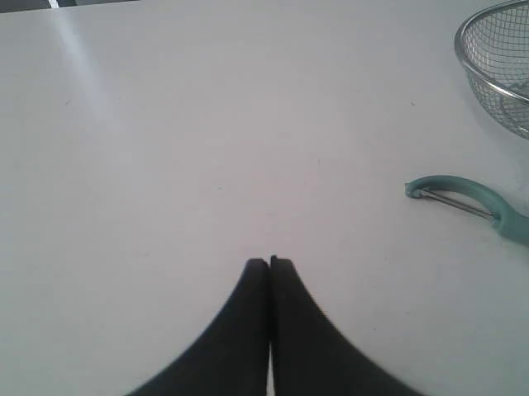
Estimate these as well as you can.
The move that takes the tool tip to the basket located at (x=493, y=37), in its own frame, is twenty-two centimetres to the right, six centimetres up and thirty-two centimetres forward.
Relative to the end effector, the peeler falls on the right.
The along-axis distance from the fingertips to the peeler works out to fifteen centimetres.
